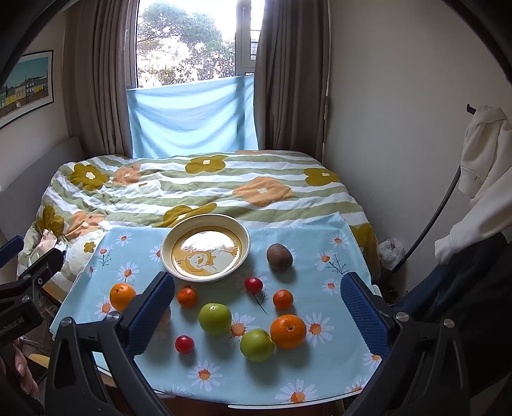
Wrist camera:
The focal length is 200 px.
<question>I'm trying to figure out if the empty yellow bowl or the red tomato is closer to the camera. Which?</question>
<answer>the red tomato</answer>
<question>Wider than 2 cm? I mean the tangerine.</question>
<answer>yes</answer>
